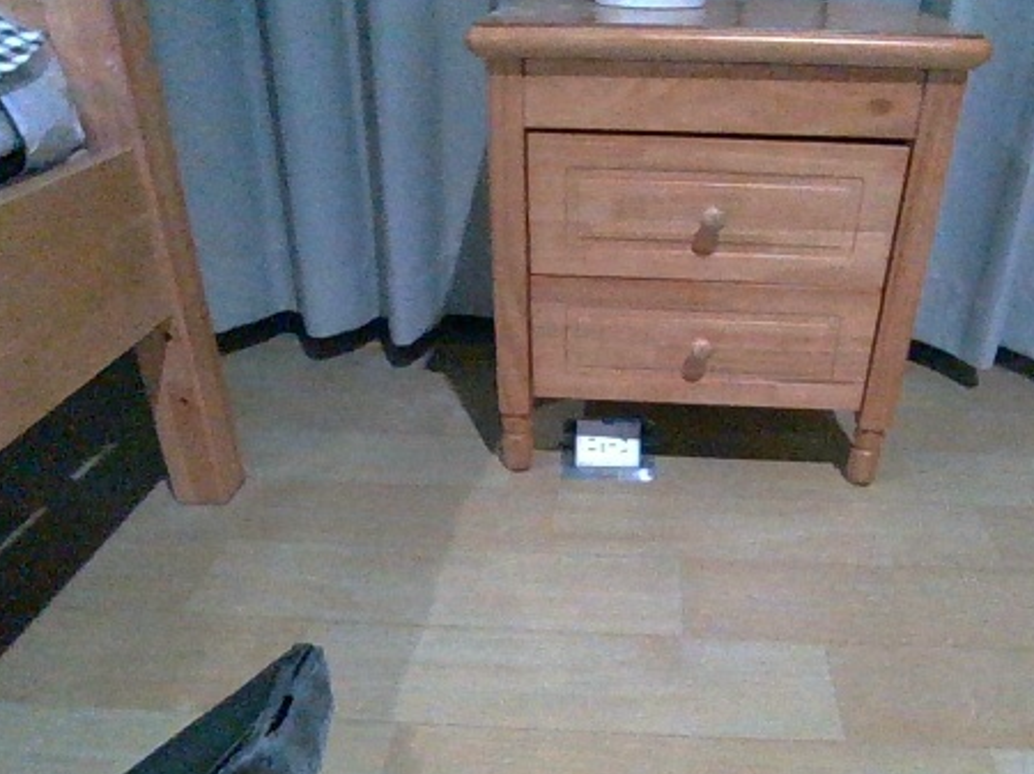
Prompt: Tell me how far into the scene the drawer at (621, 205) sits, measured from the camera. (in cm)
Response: About 91.0 cm from the camera.

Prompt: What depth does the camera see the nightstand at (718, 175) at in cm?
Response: I'd estimate 89.1 cm.

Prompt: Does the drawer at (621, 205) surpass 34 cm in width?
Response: No

